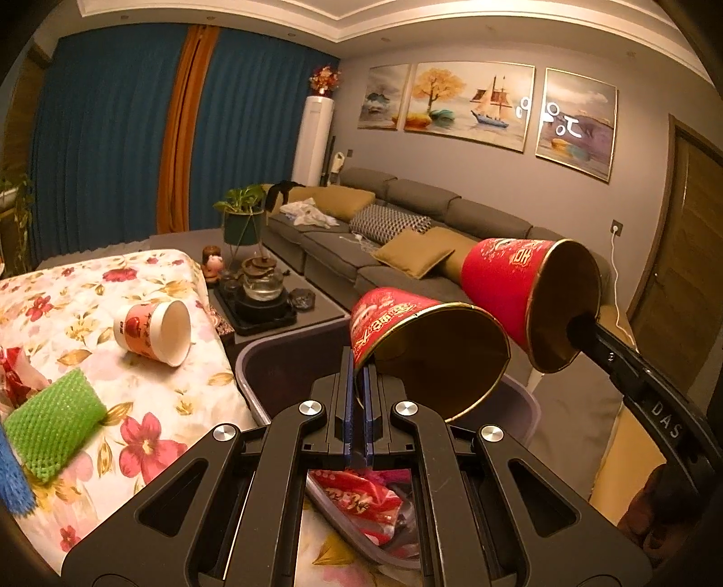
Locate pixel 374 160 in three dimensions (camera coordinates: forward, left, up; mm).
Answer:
(2685, -167, 1352)

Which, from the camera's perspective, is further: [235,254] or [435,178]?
[435,178]

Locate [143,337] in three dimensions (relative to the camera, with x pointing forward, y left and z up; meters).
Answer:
(0.214, 0.218, -0.049)

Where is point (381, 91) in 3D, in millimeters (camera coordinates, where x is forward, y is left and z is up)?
(2405, -247, 2107)

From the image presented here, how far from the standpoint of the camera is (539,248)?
0.11 m

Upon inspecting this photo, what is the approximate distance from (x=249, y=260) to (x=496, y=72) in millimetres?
2338

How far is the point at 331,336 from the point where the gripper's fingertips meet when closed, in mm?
163

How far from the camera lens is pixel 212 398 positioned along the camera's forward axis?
8.83 inches

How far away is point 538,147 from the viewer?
1.50 metres

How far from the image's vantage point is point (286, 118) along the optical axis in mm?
2712

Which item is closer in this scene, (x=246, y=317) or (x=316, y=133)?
(x=246, y=317)

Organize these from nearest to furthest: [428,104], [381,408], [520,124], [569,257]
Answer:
[381,408], [569,257], [520,124], [428,104]

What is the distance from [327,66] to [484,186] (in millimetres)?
2469

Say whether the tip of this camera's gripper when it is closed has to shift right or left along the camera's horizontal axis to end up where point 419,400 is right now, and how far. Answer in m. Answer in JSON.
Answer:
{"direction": "right", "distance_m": 0.033}

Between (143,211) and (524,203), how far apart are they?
344.5 centimetres

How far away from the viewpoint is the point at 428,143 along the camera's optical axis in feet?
7.16

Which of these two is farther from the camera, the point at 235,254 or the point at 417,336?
the point at 235,254

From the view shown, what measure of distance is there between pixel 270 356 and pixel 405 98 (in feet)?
9.29

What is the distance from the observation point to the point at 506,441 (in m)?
0.06

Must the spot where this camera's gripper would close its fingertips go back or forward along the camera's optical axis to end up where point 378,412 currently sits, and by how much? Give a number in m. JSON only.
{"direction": "back", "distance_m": 0.052}

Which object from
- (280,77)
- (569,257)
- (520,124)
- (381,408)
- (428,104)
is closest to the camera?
(381,408)

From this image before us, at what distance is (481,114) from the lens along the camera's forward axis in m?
1.75

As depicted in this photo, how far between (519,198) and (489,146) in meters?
0.49

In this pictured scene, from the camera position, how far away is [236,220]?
1.10 meters

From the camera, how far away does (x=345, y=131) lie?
2909 mm

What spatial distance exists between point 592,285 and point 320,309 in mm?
999

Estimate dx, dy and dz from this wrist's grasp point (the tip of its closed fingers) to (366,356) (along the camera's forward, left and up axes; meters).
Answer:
(-0.025, -0.003, 0.008)
